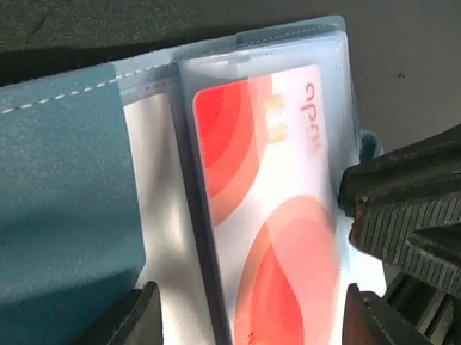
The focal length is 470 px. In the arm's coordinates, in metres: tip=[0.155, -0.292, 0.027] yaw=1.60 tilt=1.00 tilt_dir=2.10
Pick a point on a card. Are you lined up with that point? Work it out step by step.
Card: pixel (260, 125)
Where the gripper would land if lowered vertically: (209, 301)
Error right in the picture ≈ 0.012 m
Error up in the picture ≈ 0.039 m
Picture right, in the arm's axes = (cos(yaw), sin(yaw)) = (cos(1.60), sin(1.60)) = (-0.029, 1.000)
Picture up, in the arm's axes = (-sin(yaw), cos(yaw)) = (-1.000, -0.029)
Move = error right × picture right + error up × picture up = 0.012 × (-0.029, 1.000) + 0.039 × (-1.000, -0.029) = (-0.039, 0.011) m
Target = tip + move = (0.155, -0.292) + (-0.039, 0.011) = (0.116, -0.281) m
Length of the move = √((-0.039)² + 0.011²) = 0.041 m
Lined up (within 0.02 m)? 0.041 ≥ 0.02, so no
